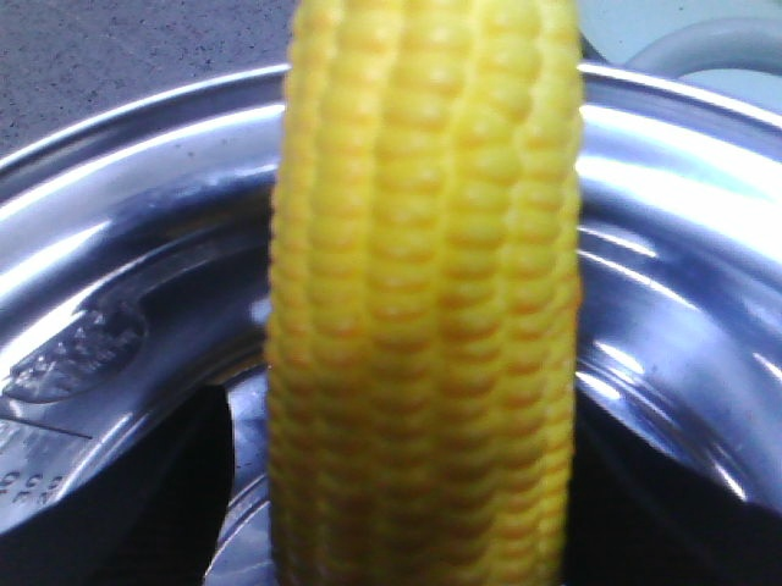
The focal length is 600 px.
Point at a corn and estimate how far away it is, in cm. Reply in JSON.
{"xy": [424, 274], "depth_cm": 7.3}
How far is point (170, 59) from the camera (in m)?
0.29
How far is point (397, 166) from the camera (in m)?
0.07
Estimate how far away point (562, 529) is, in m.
0.09
